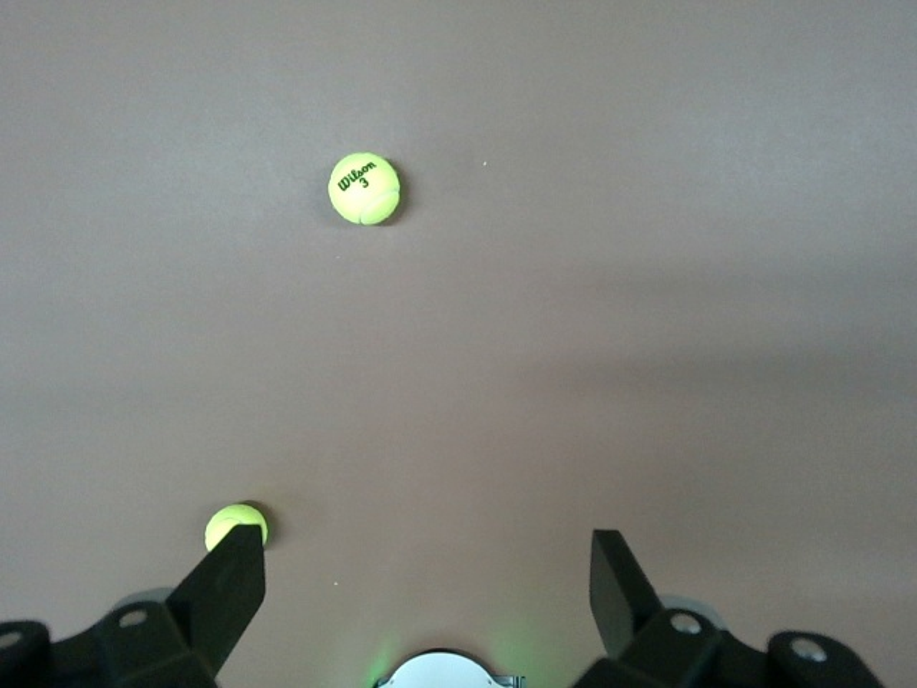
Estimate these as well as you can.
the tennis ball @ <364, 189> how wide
approximately 6.7 cm

